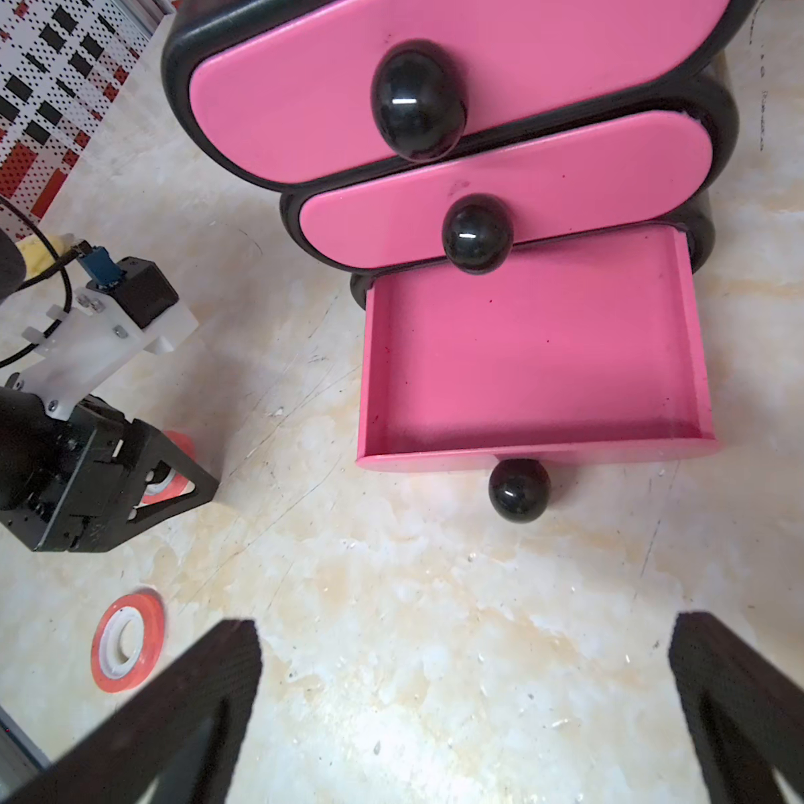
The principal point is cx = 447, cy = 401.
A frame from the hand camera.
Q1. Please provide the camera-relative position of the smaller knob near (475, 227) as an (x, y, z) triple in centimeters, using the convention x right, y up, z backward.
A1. (0.7, 6.5, -18.7)

